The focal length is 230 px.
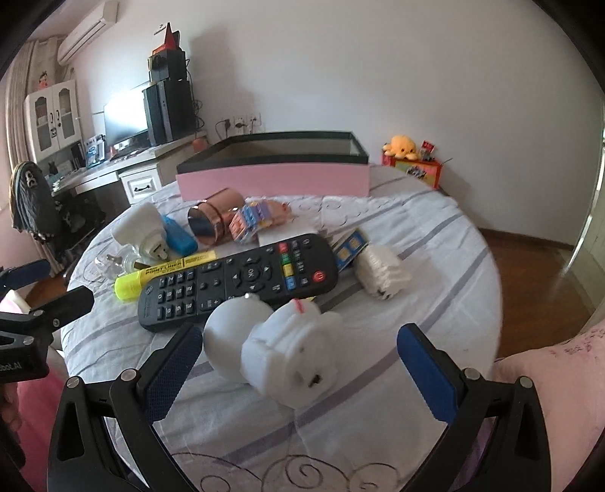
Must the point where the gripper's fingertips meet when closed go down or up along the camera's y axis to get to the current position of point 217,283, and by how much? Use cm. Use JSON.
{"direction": "up", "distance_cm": 2.1}

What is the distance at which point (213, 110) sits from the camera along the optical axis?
1.18 meters

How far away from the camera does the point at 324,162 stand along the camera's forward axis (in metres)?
0.28

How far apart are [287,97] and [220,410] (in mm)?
1436

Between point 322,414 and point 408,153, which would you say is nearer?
point 322,414

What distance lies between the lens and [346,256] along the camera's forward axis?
0.540 feet

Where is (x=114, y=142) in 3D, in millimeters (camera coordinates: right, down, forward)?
(-1373, -876, 1169)

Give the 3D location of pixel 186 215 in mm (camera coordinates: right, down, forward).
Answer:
(-150, -59, 286)

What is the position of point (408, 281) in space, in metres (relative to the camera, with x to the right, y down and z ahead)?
(0.078, 0.015, 0.152)

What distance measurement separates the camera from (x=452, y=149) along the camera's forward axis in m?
1.13

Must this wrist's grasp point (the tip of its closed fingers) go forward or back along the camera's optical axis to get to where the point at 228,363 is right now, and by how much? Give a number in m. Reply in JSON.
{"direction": "back", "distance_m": 0.027}

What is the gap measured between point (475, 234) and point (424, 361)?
8.83 inches

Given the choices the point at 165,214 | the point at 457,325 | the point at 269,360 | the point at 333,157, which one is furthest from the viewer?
the point at 165,214

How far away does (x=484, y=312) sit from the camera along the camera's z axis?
13.4 centimetres

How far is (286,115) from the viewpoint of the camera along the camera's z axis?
118.5 centimetres

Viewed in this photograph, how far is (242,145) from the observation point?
483mm

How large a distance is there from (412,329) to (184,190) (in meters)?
0.35

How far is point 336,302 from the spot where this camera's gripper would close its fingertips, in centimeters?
3.9

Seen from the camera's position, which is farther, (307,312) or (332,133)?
(332,133)

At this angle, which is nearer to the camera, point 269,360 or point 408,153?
point 269,360

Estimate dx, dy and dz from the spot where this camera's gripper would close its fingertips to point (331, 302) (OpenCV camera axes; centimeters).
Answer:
(2.2, -0.7, 2.9)

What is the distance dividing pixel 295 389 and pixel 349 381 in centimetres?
3.9

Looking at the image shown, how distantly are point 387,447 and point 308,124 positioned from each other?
1.43 meters

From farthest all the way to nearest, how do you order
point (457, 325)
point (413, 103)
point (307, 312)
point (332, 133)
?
point (413, 103) > point (332, 133) > point (457, 325) > point (307, 312)

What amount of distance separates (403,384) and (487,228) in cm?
198.3

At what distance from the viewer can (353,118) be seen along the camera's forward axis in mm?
1148

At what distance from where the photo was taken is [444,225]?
0.764ft
